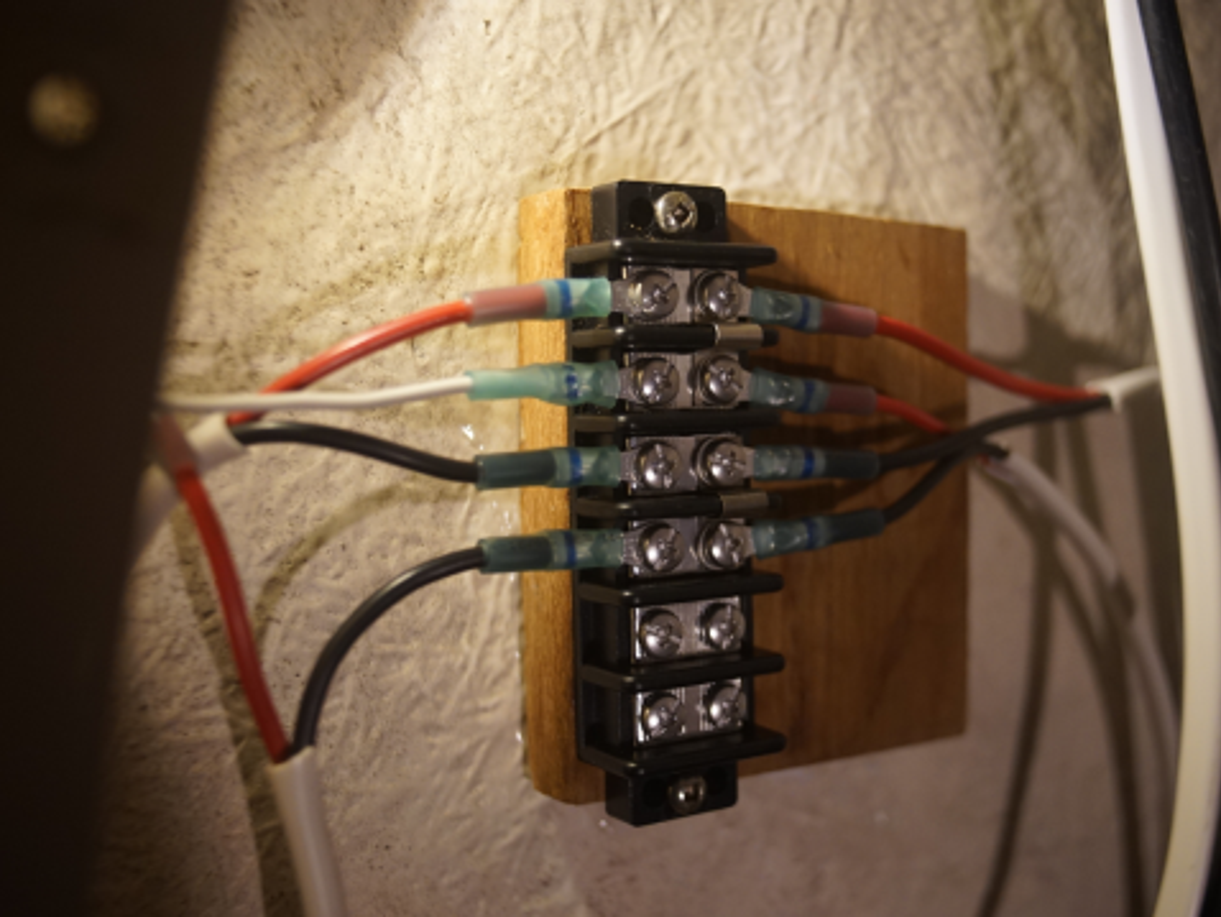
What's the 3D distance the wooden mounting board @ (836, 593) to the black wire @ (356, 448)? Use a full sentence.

The distance from the wooden mounting board @ (836, 593) to the black wire @ (356, 448) is 95 mm.

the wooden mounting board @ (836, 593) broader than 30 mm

yes

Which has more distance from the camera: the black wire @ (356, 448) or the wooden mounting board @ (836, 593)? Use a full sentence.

From the camera's viewpoint, the farther of the wooden mounting board @ (836, 593) and the black wire @ (356, 448) is the wooden mounting board.

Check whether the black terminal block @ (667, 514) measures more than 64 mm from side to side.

no

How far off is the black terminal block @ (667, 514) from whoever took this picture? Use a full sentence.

The range from the camera to the black terminal block @ (667, 514) is 194 mm.

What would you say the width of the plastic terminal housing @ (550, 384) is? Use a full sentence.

The plastic terminal housing @ (550, 384) is roughly 5 mm across.

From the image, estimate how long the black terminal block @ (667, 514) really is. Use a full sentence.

The true length of the black terminal block @ (667, 514), not its pixel size, is 90 mm.

